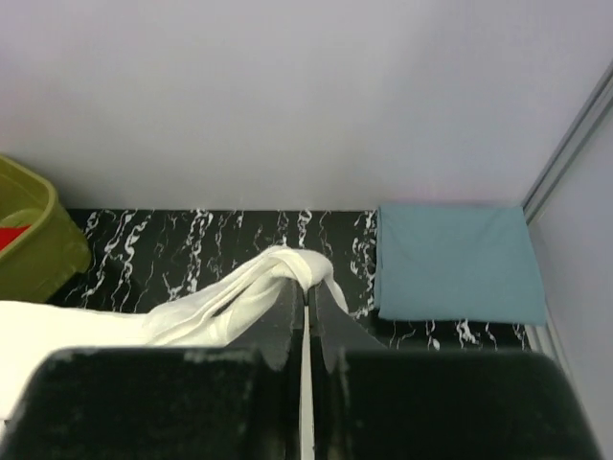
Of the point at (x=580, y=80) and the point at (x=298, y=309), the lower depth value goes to the point at (x=298, y=309).
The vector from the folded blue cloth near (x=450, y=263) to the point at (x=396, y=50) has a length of 33.4 cm.
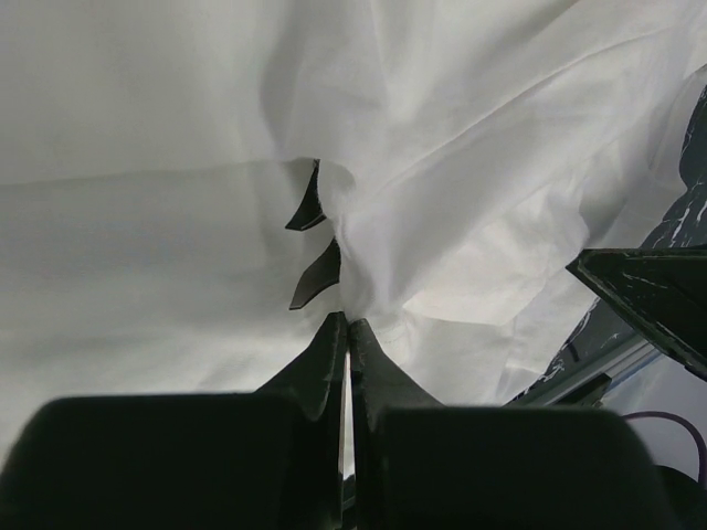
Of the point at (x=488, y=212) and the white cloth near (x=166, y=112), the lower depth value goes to the white cloth near (x=166, y=112).
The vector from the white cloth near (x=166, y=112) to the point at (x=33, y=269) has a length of 5.2 cm.
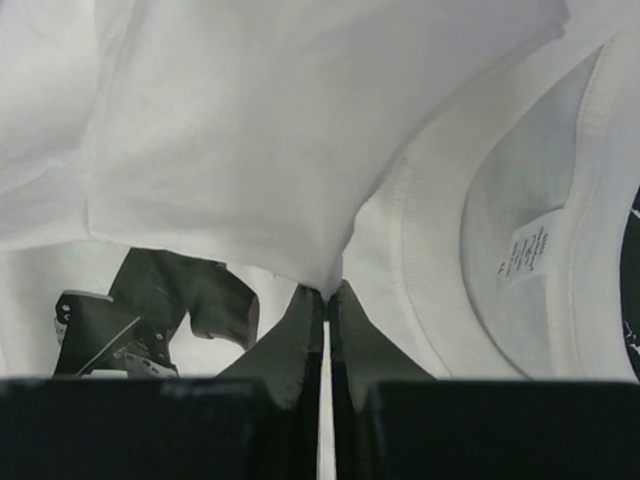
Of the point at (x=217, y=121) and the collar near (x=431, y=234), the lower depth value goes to the point at (x=217, y=121).
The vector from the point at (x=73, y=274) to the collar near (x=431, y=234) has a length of 16.6 cm.
